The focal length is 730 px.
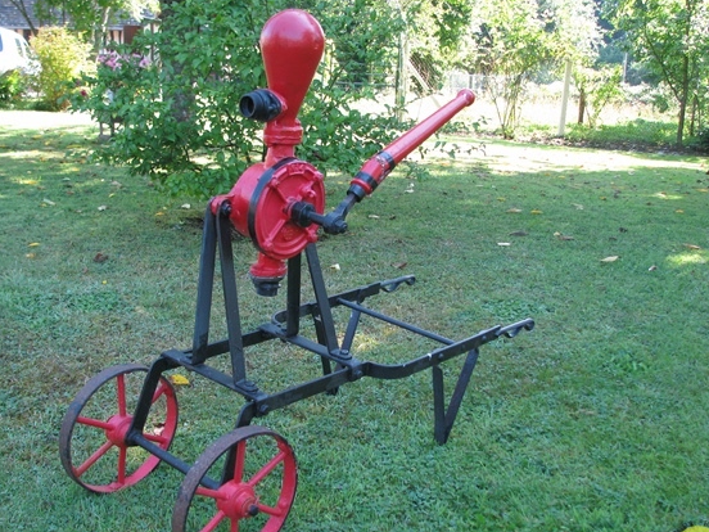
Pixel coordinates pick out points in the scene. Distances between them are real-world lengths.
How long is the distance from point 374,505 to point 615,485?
3.00 feet

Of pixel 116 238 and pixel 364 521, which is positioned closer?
pixel 364 521

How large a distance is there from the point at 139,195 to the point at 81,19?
24.4 feet

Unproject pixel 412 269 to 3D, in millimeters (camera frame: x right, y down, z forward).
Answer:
(407, 23, 5116)

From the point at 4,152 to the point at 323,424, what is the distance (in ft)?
25.9

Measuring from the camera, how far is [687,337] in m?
4.08

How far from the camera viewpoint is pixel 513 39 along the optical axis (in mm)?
14130

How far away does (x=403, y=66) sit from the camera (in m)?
12.2

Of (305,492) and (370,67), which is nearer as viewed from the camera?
(305,492)

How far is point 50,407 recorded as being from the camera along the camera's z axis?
124 inches

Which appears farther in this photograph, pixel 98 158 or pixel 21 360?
pixel 98 158

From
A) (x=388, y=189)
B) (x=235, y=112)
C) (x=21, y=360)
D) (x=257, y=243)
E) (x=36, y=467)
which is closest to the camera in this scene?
(x=257, y=243)

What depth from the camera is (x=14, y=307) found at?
4.15m

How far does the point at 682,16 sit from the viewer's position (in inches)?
504

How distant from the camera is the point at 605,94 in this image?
50.3 feet

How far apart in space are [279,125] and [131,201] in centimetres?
486

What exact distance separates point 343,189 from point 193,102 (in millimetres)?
2714

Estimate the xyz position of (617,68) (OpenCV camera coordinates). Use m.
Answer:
(5.45, -4.09, 15.41)

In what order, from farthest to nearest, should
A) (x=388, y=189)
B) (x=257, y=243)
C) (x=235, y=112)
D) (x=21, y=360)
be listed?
(x=388, y=189)
(x=235, y=112)
(x=21, y=360)
(x=257, y=243)

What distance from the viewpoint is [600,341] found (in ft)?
13.2

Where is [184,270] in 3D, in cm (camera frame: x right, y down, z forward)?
(-114, 3, 489)

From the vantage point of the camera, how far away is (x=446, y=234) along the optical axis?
19.9 ft

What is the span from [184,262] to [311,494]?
9.04ft
